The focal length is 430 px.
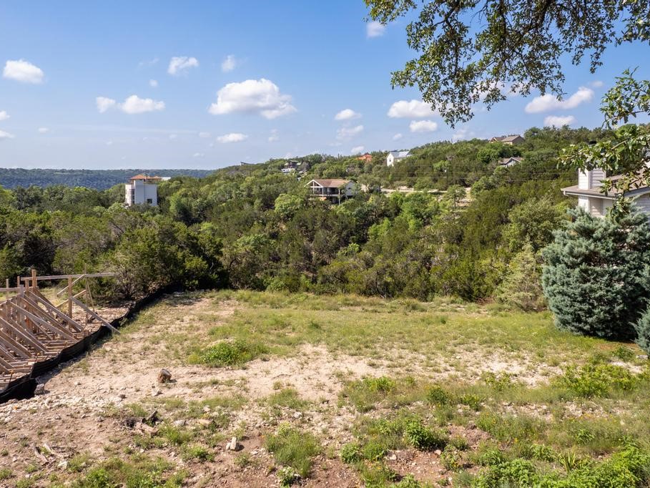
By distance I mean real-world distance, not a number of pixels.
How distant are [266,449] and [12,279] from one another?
19413mm

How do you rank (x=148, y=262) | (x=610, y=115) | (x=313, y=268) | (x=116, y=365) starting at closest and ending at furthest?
(x=610, y=115) < (x=116, y=365) < (x=148, y=262) < (x=313, y=268)

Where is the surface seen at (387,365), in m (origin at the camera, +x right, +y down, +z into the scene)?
(1.45, 2.82, 9.87)

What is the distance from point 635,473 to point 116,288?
658 inches

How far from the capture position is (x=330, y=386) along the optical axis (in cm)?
847

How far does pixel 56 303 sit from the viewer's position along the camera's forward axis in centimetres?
1666

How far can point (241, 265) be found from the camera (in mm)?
25047

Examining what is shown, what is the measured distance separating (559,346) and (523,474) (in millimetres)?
7400

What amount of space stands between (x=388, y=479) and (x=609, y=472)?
2379 mm

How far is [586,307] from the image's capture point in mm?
11249

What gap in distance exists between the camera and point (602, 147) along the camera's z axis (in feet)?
10.9

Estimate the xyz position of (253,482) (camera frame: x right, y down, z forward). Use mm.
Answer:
(-887, 2969, 5333)

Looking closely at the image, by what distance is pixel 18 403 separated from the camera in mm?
7931

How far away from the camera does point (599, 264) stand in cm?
1135

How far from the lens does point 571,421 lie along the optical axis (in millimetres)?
6291

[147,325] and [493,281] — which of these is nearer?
[147,325]

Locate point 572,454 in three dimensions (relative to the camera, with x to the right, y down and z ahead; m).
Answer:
(3.08, 2.63, 5.22)

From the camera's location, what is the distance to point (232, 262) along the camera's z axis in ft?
81.4

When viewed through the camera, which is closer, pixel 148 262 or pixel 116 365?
pixel 116 365

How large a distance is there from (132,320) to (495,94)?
1312 cm

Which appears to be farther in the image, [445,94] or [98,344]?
[98,344]

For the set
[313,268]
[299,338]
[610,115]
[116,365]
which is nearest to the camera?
[610,115]

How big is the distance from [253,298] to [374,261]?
9606mm
